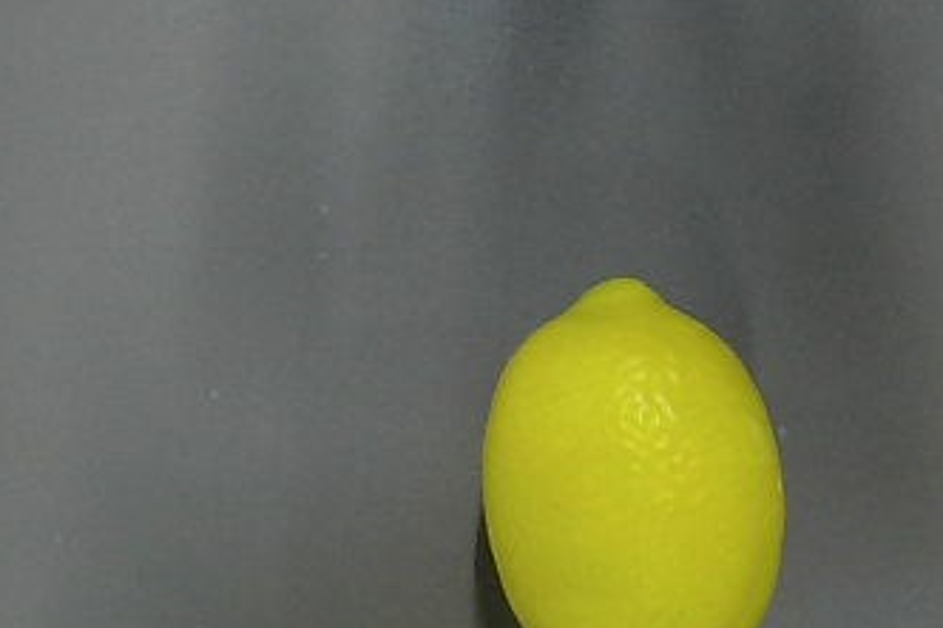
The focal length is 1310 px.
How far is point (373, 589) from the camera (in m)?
0.325
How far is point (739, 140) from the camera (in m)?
0.333
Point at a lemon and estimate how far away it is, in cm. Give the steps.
Pixel: (634, 467)
Endpoints: (497, 388), (768, 605)
Span in the image = √((768 − 497)² + (605 − 388)²) = 347 px
Physical span ≈ 7.1 cm
Depth = focal length × physical span ÷ span in the image = 1310 × 7.1 ÷ 347 = 26.8 cm
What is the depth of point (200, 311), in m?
0.338
